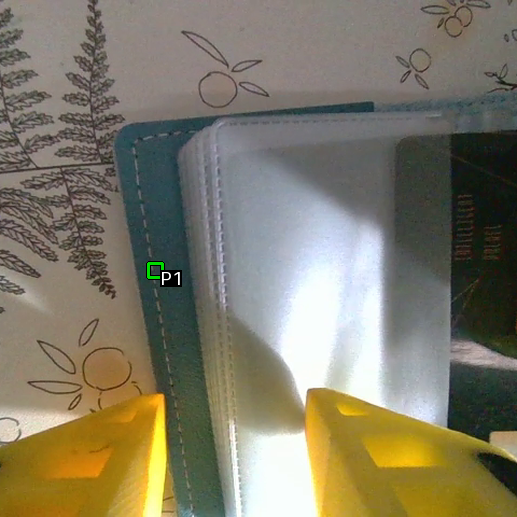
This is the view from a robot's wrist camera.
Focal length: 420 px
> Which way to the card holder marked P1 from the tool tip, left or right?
Left.
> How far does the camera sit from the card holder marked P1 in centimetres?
Roughly 8.8 cm.
